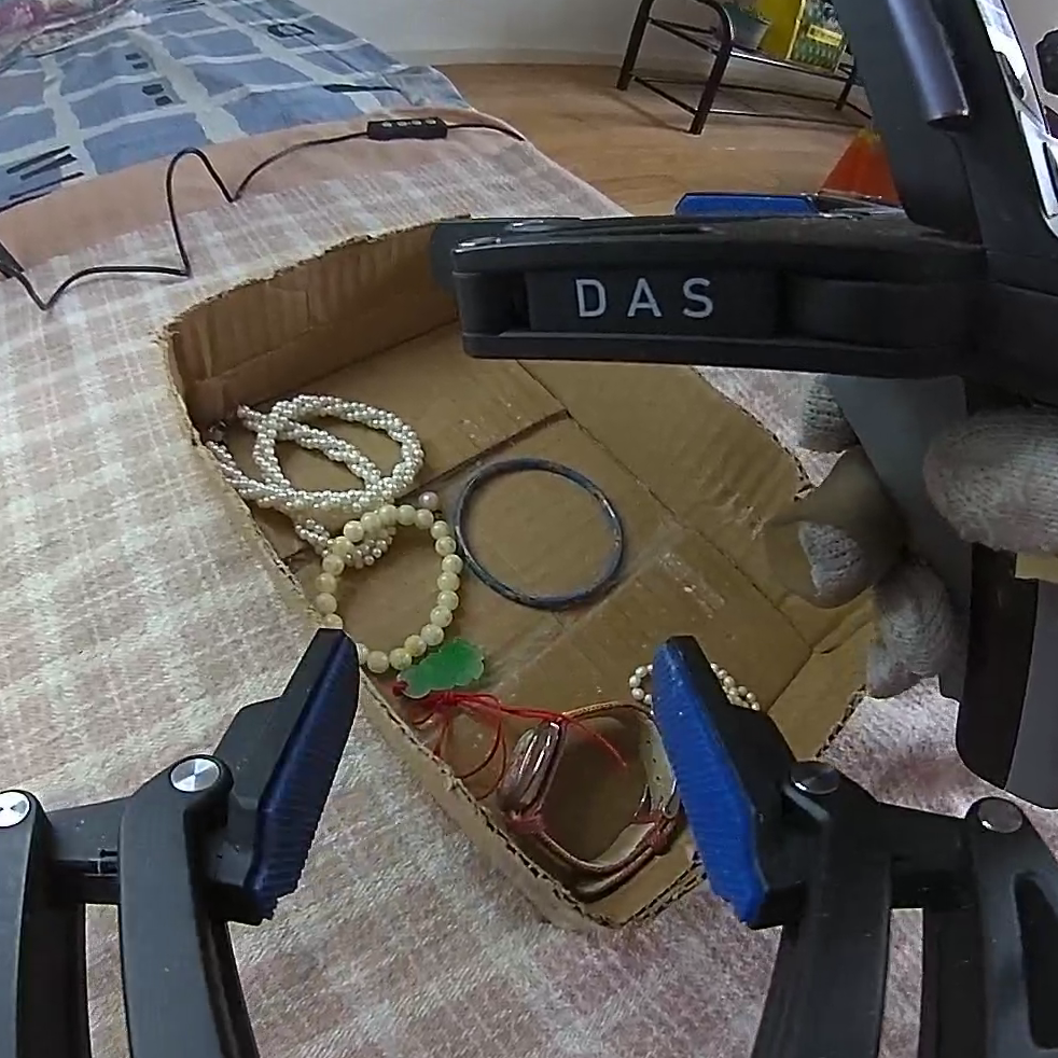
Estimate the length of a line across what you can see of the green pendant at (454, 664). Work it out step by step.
True size ~ 3.0 cm
Endpoints: (401, 673), (485, 659)
Size in the image = sqrt((485 - 401)**2 + (673 - 659)**2) = 85 px
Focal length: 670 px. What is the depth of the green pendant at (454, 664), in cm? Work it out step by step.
Distance from the camera = focal length * true size / size in the image = 670 * 3.0 / 85 = 23.6 cm
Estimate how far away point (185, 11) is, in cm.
83.2
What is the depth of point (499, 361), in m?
0.325
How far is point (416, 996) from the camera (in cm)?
15.9
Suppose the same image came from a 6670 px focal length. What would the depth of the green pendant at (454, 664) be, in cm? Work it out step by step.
Distance from the camera = focal length * true size / size in the image = 6670 * 3.0 / 85 = 235.4 cm
